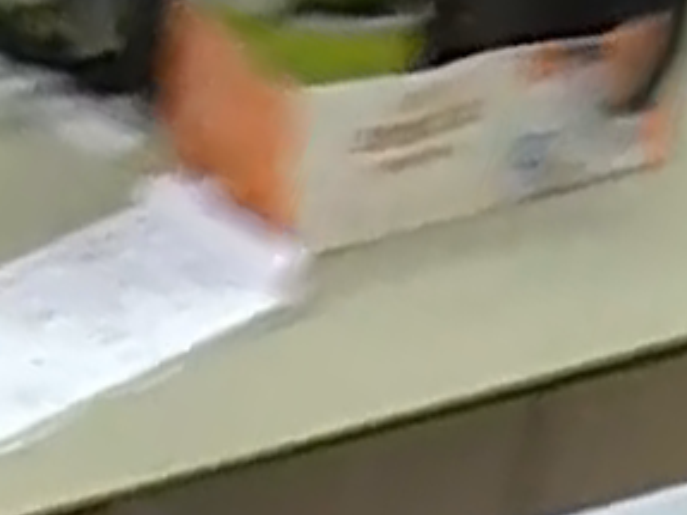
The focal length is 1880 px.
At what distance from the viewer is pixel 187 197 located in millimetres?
713

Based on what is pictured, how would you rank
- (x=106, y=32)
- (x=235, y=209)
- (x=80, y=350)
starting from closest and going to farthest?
1. (x=80, y=350)
2. (x=235, y=209)
3. (x=106, y=32)

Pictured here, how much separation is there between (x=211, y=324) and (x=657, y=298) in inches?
14.37

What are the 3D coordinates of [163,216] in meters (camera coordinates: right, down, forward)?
(-0.067, -0.015, 0.705)

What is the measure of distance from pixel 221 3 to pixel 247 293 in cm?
11.9

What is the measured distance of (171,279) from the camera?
67.1cm

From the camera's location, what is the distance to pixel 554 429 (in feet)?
2.797

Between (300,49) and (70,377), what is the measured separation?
0.153 meters

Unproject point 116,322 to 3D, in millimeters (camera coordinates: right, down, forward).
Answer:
(-79, 23, 657)

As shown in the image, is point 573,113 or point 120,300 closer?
point 120,300

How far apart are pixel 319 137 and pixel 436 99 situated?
0.166 ft

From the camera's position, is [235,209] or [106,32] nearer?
[235,209]

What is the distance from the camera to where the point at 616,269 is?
930 mm

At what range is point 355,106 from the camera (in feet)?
2.229

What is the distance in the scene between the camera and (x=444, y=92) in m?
0.700

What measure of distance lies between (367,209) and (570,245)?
0.777 ft

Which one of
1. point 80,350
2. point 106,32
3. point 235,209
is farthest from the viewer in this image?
point 106,32

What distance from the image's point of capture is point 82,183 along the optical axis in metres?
0.784

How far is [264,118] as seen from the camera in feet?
2.303

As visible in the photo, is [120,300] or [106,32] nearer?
[120,300]

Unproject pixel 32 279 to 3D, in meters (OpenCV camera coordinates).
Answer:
(-0.114, 0.008, 0.691)

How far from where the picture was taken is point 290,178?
0.699 m

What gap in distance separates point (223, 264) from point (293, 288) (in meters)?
0.030
